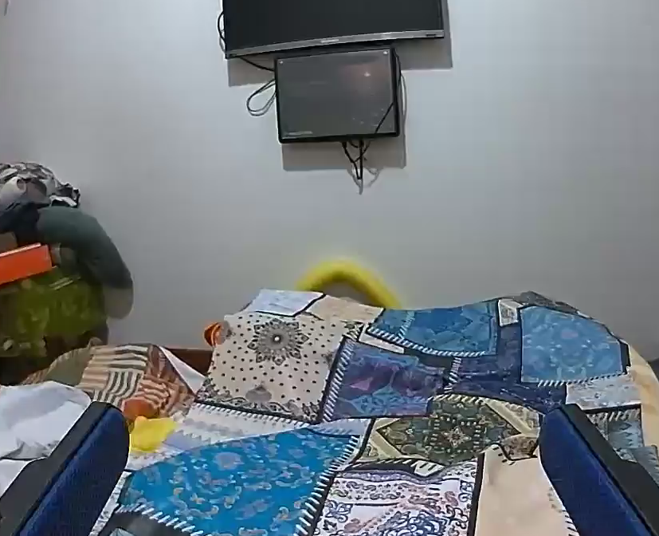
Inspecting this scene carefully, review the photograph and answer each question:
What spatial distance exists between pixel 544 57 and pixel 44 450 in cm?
172.8

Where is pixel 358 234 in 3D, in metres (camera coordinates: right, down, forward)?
(0.097, -0.115, 1.676)

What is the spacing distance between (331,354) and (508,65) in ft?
3.761

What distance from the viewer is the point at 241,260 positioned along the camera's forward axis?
5.862 feet

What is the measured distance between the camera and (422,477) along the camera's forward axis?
1.639 feet

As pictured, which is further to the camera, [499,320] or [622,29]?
[622,29]

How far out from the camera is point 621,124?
1391mm

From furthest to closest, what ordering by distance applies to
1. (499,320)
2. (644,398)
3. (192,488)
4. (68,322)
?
(68,322), (499,320), (644,398), (192,488)

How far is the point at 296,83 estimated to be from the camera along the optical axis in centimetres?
151.0

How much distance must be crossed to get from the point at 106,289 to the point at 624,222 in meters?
2.021

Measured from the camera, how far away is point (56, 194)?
1669 millimetres

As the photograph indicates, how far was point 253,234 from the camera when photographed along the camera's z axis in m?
1.753

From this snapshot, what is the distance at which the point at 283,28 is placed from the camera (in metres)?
1.473

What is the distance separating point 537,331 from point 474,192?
78.3 centimetres

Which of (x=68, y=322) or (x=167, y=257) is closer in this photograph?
(x=68, y=322)

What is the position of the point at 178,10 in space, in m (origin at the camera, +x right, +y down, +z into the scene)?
(-0.561, -0.956, 1.593)

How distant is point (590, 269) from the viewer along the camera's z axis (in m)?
1.539

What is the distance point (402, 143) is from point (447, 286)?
1.670 ft

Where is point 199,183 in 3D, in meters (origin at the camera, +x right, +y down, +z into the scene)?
(-0.475, -0.308, 1.743)

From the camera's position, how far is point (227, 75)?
162.3cm

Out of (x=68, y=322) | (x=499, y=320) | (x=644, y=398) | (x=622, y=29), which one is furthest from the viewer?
(x=68, y=322)

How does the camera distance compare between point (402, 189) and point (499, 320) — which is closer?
point (499, 320)

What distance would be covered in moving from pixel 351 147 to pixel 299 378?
993 mm
